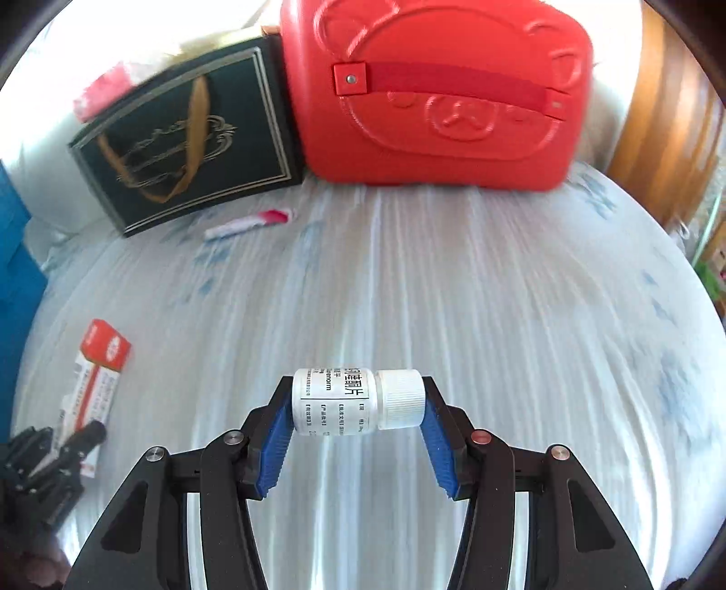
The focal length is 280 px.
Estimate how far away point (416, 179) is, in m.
0.25
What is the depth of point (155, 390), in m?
0.17
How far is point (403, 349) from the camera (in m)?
0.17
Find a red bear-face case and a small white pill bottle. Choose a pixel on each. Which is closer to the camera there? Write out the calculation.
Red bear-face case: at (445, 91), depth ≈ 16.5 cm
Small white pill bottle: at (359, 402), depth ≈ 9.9 cm
Depths: 9.9 < 16.5
Closer: small white pill bottle
